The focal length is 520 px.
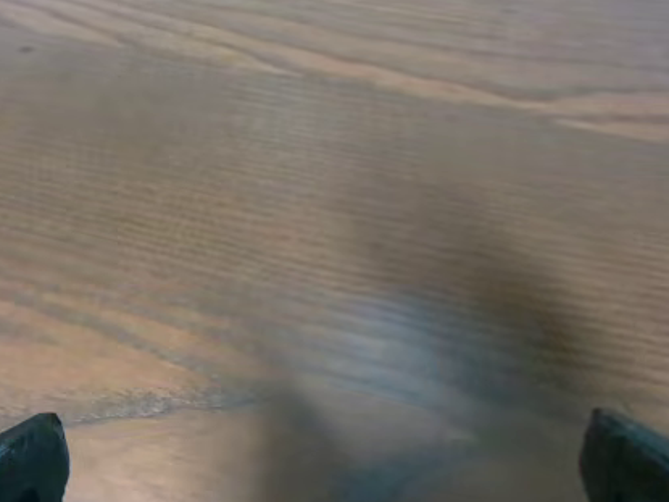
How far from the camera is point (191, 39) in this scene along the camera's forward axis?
1.000 ft

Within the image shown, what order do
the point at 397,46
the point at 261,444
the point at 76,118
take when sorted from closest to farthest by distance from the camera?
the point at 261,444 < the point at 76,118 < the point at 397,46

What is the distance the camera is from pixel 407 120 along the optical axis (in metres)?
0.277

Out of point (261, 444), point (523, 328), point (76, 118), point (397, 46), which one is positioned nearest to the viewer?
point (261, 444)

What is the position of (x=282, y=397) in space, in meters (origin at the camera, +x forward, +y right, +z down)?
(0.192, -0.019, 0.054)

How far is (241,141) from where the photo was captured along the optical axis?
262 mm

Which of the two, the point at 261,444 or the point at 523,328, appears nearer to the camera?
the point at 261,444

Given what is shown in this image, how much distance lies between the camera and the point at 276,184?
0.248 metres

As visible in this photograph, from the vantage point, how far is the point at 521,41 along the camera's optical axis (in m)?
0.321

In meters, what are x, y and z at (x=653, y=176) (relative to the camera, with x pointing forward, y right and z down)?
(0.265, 0.160, -0.037)

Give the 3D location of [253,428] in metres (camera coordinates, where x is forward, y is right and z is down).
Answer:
(0.185, -0.029, 0.064)

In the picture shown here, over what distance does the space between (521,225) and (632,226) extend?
0.053 meters

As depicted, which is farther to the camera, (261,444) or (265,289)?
(265,289)

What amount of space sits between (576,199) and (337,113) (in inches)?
4.95

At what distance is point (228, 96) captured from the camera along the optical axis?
0.280m

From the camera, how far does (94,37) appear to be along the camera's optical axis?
30.1 cm

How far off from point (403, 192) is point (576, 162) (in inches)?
3.64

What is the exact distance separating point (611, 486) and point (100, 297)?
7.42 inches

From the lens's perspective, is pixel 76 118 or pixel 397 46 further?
pixel 397 46

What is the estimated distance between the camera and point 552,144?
27.4 centimetres

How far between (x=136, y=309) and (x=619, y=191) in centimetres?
23.1

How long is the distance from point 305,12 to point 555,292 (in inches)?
8.83

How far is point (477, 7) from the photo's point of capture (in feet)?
1.113
